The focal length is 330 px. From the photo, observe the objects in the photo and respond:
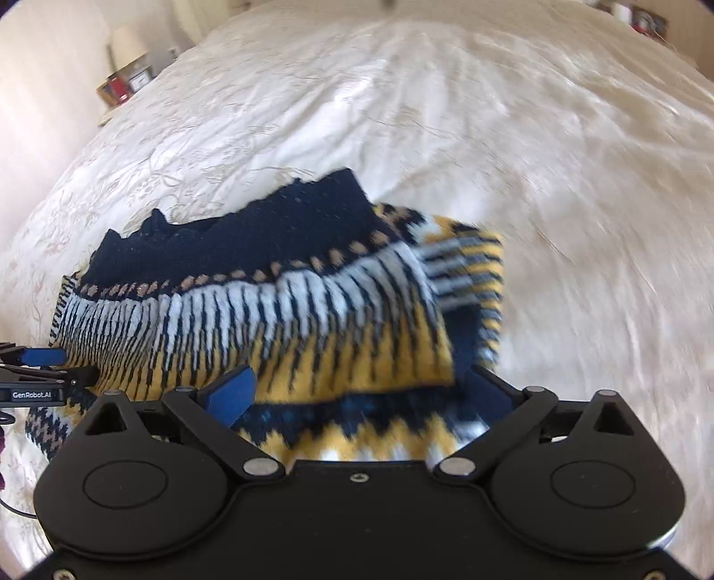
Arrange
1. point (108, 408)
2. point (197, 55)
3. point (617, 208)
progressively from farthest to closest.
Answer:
point (197, 55), point (617, 208), point (108, 408)

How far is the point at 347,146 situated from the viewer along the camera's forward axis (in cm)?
30.9

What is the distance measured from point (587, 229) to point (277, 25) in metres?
1.114

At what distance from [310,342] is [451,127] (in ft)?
0.837

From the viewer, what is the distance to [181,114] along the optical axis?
0.516 m

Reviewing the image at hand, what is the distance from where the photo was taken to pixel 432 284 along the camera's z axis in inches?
7.72

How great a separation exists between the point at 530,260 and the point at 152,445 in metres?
0.217

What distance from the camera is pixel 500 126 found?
0.939 feet

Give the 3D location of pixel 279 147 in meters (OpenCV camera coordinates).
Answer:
(-0.090, -0.160, 0.331)

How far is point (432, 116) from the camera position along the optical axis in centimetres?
31.8

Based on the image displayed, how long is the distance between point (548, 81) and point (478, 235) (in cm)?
33.8

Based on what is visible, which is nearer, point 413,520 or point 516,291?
point 413,520

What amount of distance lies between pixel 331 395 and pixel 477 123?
11.64 inches

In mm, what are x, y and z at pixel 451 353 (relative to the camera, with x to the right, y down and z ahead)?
(48, 32, 170)

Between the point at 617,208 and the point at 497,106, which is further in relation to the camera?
the point at 497,106

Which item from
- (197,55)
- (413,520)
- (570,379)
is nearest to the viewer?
(413,520)

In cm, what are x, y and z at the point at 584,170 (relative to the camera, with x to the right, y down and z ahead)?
(18.8, -10.3, 21.8)

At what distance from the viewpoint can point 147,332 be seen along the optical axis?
22.5 cm

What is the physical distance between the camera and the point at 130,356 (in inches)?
8.53

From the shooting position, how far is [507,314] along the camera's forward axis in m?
0.183

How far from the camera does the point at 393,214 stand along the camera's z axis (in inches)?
9.23

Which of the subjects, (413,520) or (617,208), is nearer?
(413,520)

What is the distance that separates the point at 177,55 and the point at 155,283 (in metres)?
1.787
